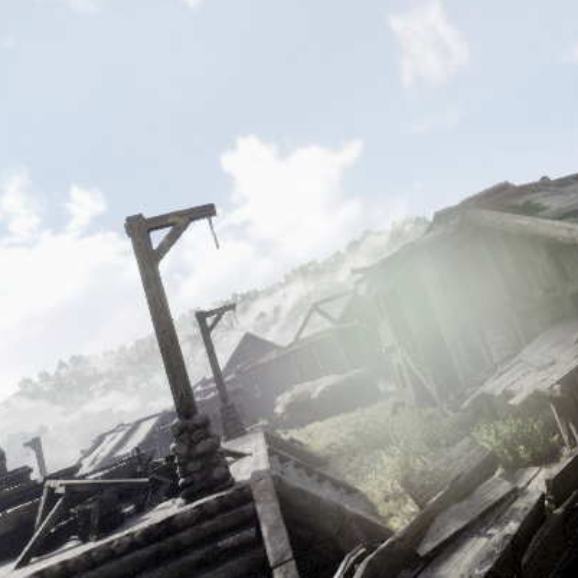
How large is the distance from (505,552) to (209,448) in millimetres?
5088

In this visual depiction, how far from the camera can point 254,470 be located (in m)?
7.72

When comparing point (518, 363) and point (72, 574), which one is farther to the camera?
point (518, 363)

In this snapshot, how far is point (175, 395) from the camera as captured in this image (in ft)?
25.7

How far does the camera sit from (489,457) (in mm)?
5962

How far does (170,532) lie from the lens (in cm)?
661

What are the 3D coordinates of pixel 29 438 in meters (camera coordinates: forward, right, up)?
(77.27, -38.75, -22.51)

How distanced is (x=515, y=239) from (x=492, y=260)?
1.26 metres

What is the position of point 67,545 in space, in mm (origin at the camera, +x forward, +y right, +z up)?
(8169, -3476, -4082)

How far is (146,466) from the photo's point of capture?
11.0m

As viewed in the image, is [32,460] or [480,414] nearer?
[480,414]

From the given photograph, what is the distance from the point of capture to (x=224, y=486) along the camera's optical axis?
7.30m

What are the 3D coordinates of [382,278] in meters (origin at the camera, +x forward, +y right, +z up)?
(17.39, 3.68, 0.41)

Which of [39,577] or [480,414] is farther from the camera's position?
[480,414]

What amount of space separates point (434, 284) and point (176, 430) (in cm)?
826

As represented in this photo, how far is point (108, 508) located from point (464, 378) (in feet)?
28.9

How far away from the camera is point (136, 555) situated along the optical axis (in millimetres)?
6386

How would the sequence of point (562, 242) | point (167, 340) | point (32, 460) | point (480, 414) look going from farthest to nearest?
point (32, 460) → point (480, 414) → point (562, 242) → point (167, 340)

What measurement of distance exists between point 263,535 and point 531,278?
9378 mm

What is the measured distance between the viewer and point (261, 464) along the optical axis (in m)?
8.03

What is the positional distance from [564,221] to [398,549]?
8977 millimetres

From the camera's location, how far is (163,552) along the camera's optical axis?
6.41 meters

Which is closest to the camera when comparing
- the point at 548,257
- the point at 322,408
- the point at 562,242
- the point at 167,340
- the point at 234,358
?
the point at 167,340
